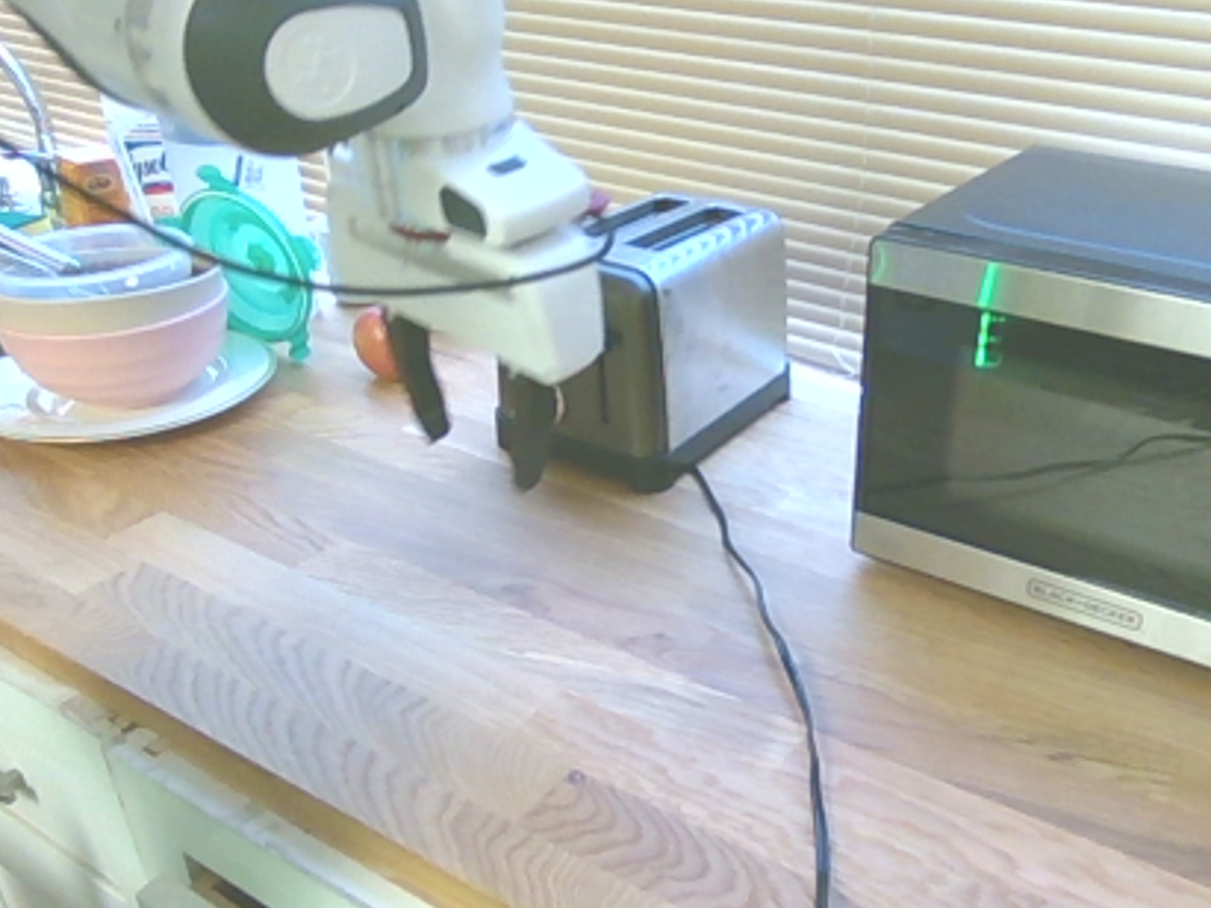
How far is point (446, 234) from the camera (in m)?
0.613
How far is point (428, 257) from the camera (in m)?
0.645
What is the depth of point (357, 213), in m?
0.669
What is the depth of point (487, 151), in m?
0.587
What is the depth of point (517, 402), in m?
0.664
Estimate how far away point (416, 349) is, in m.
0.708
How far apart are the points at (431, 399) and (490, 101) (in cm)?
21.5
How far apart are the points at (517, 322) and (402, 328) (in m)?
0.124
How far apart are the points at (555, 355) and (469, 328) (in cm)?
7.0
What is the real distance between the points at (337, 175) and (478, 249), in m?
0.132
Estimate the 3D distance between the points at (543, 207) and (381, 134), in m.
0.087
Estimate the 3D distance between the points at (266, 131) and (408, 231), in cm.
12.6
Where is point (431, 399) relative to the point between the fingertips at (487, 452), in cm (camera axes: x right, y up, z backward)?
-3.5, 3.3, -0.1
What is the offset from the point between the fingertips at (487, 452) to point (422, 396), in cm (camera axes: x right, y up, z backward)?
-3.9, 3.5, 0.4
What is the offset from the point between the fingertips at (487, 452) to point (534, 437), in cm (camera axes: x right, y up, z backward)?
3.9, 0.7, 5.0
